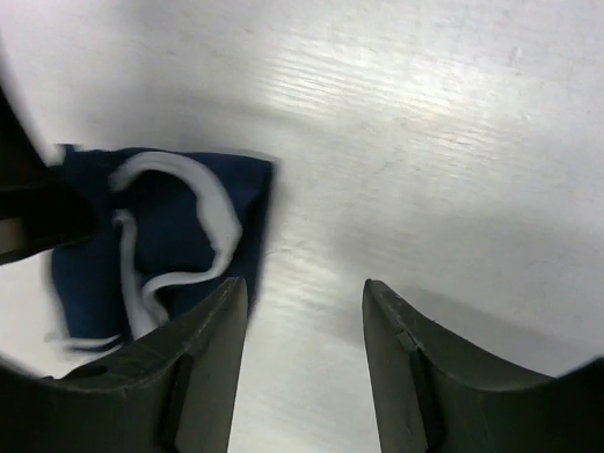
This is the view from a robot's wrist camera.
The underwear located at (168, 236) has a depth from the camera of 20.6cm.
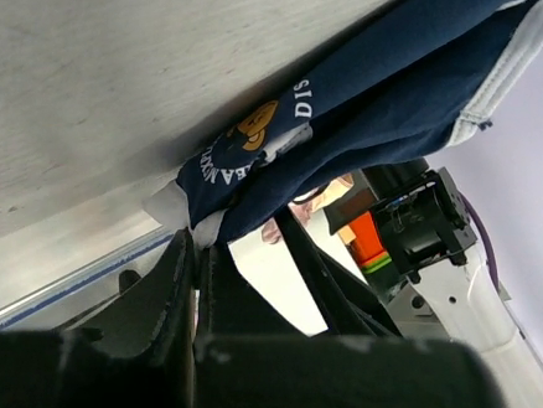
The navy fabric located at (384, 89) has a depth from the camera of 15.0cm.
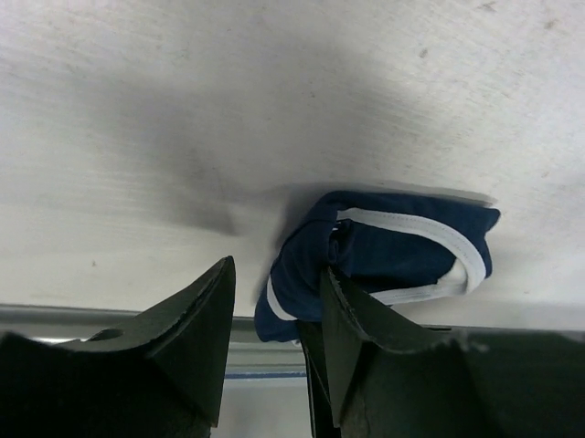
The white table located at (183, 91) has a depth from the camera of 10.8cm.
